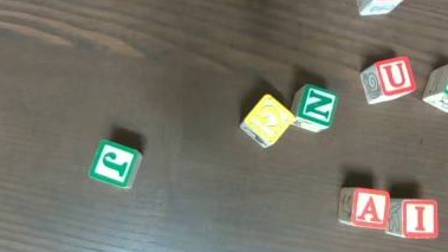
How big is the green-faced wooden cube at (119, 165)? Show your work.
Actual size ~ 3.3 cm
Edges: (95, 157), (137, 171)
Size in pixels = sqrt((137 - 95)**2 + (171 - 157)**2) = 44 px
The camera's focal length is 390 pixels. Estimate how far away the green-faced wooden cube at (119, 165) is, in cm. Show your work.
Distance = focal length * actual size / size in pixels = 390 * 3.3 / 44 = 29.2 cm
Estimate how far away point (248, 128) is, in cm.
31.3
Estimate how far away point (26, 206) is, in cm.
31.0
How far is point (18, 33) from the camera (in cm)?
32.3
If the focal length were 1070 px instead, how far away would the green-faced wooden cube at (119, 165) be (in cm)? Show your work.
Distance = focal length * actual size / size in pixels = 1070 * 3.3 / 44 = 80.2 cm
